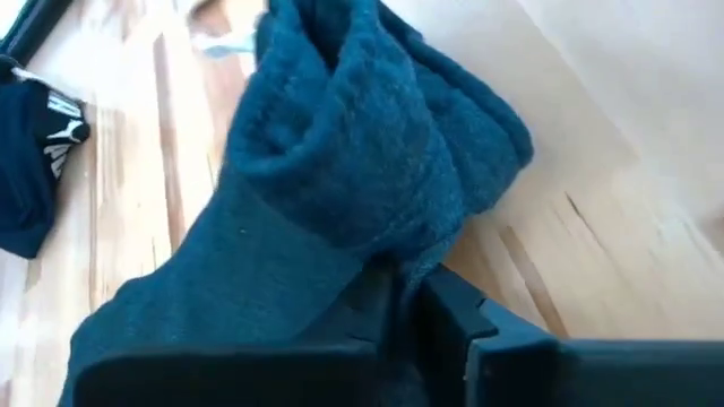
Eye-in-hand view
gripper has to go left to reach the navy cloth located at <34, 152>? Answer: yes
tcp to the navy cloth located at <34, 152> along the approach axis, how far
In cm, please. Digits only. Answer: 20.0
